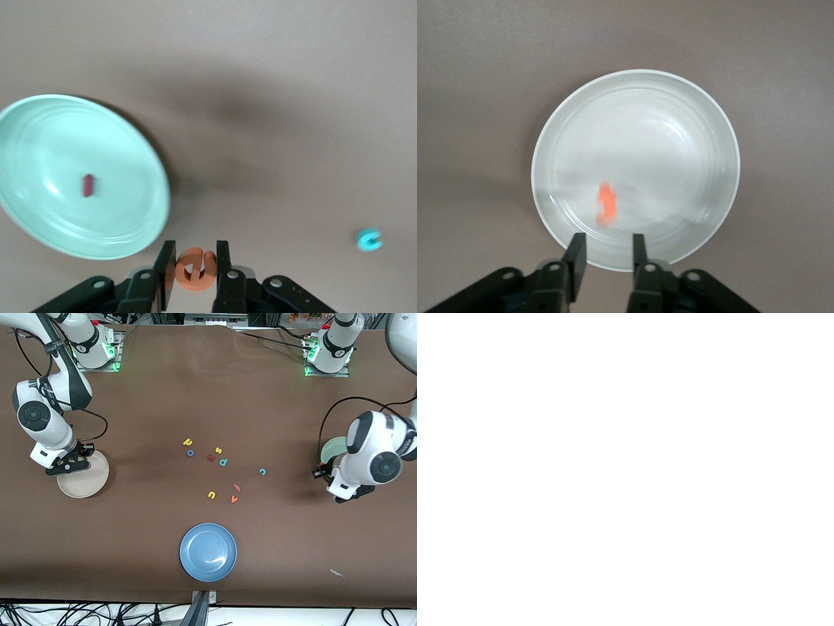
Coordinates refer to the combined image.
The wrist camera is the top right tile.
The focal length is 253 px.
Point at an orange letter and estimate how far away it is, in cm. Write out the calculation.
Position in the image: (606, 204)
Edge pixels: (596, 204), (616, 204)
Size in the image = 616 - 596 = 20 px
True size ≈ 1.9 cm
Distance = focal length × true size / size in the image = 253 × 1.9 / 20 = 24.0 cm
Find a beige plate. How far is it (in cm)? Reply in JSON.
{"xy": [677, 144], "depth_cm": 25.5}
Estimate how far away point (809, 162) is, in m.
0.28
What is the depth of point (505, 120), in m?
0.23
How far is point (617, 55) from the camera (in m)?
0.23
